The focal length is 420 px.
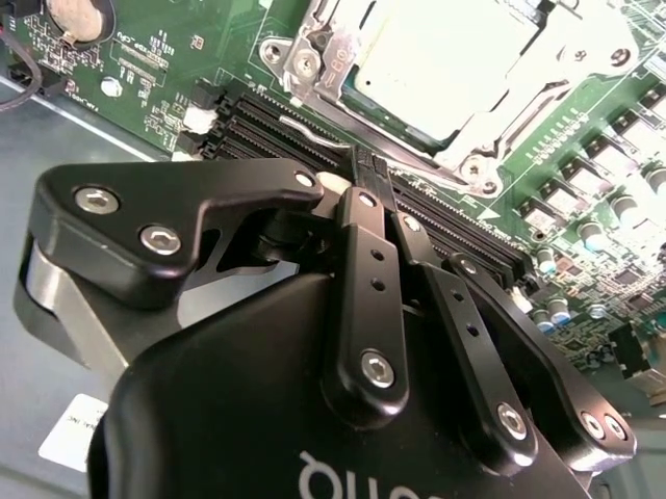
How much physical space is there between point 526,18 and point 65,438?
6.66 inches

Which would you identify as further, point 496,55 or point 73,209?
point 496,55

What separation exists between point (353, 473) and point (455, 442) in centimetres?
2.3

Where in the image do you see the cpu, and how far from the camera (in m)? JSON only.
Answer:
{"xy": [447, 62], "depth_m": 0.129}

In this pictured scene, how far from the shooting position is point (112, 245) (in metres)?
0.07

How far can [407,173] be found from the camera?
6.46 inches

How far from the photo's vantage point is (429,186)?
0.546 ft

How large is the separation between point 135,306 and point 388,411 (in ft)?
0.15

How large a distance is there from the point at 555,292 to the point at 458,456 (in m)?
0.14

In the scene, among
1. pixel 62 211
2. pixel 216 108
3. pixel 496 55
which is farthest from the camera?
pixel 216 108

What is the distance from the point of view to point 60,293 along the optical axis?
74 millimetres

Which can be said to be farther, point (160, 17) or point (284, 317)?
point (160, 17)

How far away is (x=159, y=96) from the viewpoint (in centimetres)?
16.4

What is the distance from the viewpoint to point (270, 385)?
2.56 inches

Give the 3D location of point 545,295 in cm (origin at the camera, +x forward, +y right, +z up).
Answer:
(16.7, 8.8, -1.9)

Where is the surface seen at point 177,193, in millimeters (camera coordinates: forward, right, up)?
(87, -32, 11)

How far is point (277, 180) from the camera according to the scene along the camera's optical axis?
0.362 feet

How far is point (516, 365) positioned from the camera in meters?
0.11
